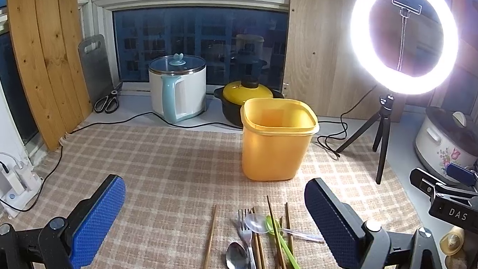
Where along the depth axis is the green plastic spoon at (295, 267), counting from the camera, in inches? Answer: About 10.1 in.
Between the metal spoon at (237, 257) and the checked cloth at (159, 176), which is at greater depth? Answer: The checked cloth.
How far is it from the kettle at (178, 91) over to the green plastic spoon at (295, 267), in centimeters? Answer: About 48.1 cm.
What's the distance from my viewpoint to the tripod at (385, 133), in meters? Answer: About 0.388 m.
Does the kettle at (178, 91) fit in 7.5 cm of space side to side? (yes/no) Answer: No.
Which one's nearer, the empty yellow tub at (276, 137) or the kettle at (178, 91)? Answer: The empty yellow tub.
